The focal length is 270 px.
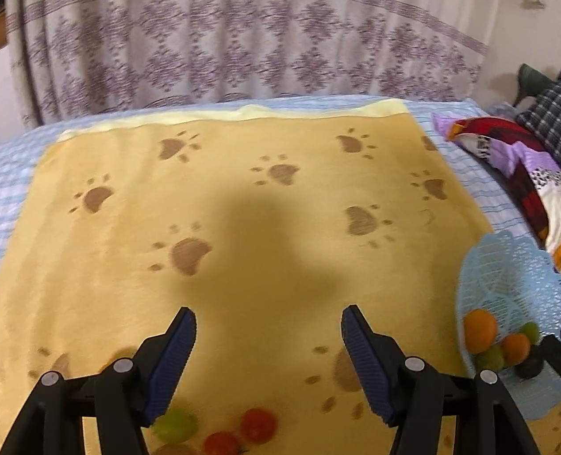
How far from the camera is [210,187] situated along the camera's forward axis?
12.36 inches

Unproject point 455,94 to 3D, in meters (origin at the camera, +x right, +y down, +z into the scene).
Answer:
(0.752, -0.577, 0.884)

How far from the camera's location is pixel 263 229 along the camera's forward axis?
28.6cm

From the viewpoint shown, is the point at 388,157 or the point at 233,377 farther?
the point at 388,157

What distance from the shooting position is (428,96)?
890mm

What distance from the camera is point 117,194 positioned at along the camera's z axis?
290 mm

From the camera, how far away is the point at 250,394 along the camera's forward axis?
18.0cm

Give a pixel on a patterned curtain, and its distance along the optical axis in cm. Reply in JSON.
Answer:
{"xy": [228, 37], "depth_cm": 59.8}

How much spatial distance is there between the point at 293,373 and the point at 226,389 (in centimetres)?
5.5

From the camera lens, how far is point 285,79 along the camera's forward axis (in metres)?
0.735

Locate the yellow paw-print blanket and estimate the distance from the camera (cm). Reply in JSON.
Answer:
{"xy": [228, 214], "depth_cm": 29.2}

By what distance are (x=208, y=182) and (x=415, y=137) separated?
361 millimetres

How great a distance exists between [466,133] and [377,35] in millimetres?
457

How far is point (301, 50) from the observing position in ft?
2.207

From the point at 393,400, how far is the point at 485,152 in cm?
55.9

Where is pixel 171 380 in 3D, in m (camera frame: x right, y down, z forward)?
(-0.037, 0.052, 0.077)

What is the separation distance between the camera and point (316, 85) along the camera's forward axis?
733 millimetres

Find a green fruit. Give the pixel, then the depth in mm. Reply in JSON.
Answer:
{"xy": [177, 424], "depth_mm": 143}

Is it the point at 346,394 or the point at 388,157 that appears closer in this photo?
the point at 346,394
